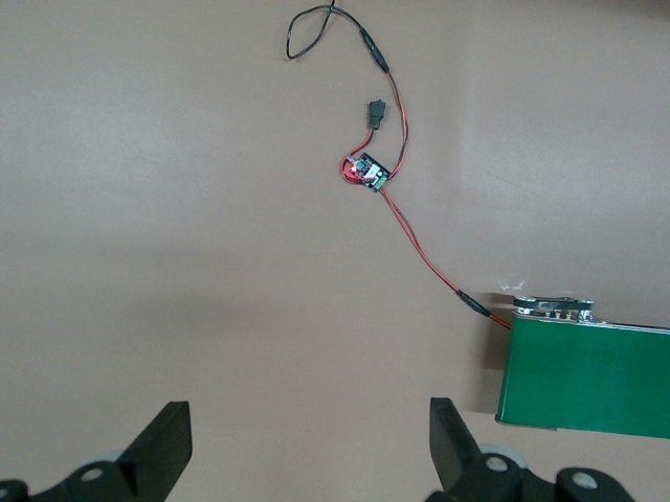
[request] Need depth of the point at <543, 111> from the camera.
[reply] Around 57.1cm.
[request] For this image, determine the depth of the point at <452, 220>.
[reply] It's 59.1cm away.
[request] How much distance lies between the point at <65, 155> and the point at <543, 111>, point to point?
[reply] Roughly 68.8cm in a straight line.
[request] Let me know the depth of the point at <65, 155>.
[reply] The depth is 58.1cm.
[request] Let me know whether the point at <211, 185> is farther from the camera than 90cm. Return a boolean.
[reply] False
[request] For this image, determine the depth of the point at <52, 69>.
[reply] It's roughly 56.6cm from the lens.
